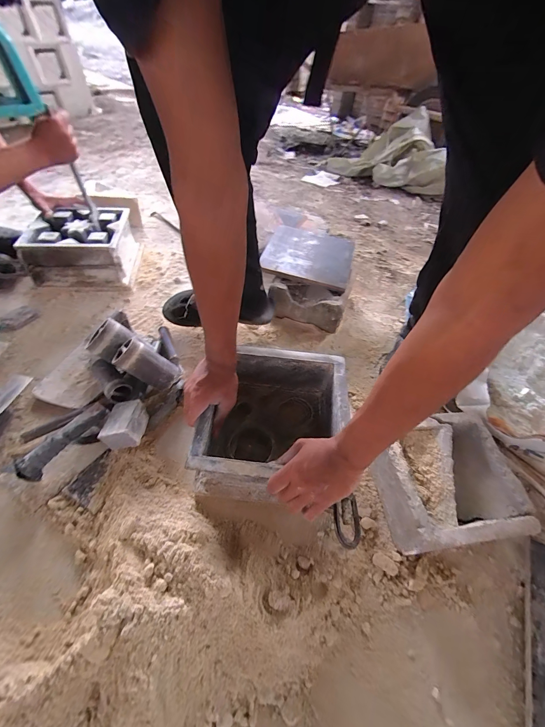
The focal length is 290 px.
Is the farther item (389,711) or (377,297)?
(377,297)

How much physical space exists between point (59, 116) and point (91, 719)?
3.335 ft

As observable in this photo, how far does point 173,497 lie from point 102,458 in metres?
0.15

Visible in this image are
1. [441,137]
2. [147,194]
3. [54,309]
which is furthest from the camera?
[441,137]

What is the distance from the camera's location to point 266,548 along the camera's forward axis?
0.45 metres

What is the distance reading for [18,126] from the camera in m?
1.85

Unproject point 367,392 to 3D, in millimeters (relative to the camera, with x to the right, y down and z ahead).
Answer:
(213, 65, 658)

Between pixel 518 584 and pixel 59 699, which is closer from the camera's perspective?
pixel 59 699

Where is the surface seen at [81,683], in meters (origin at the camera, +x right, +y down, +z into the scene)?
(-0.213, 0.356, 0.328)

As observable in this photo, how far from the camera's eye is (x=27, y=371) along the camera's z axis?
619 millimetres

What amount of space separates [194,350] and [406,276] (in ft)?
2.55

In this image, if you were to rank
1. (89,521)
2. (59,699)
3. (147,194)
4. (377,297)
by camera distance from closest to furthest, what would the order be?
(59,699) → (89,521) → (377,297) → (147,194)

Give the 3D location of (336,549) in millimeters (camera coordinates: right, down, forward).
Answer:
(101, 289, 458)

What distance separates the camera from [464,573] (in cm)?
46.3

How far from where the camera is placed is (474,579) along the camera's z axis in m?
0.46

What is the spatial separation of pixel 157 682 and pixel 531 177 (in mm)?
552

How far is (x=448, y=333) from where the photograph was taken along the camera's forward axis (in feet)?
0.73

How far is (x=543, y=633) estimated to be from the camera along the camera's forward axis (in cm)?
40.7

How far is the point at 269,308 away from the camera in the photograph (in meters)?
0.73

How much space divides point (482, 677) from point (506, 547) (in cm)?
19.2

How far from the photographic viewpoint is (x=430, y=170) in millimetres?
1437

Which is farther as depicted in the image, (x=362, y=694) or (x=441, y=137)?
(x=441, y=137)

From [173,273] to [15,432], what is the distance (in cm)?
56.5
